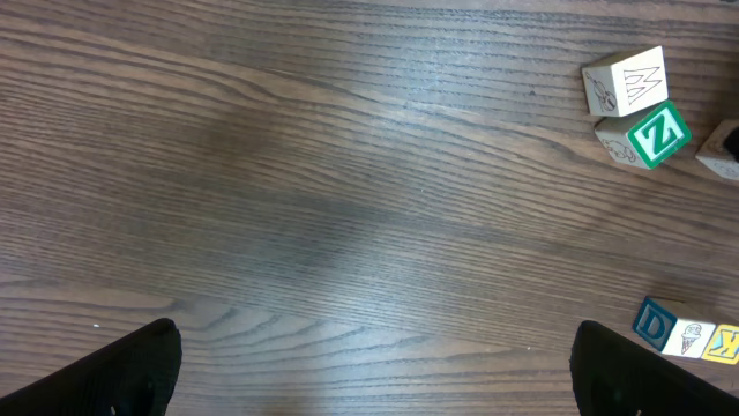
In an image editor, if I drag the blue block at (x=655, y=321) horizontally until it overlaps the gripper, which direction, right or left, do I drag?
left

From the camera's view, which side of the gripper is the blue block at (x=655, y=321) on, right or left?
right

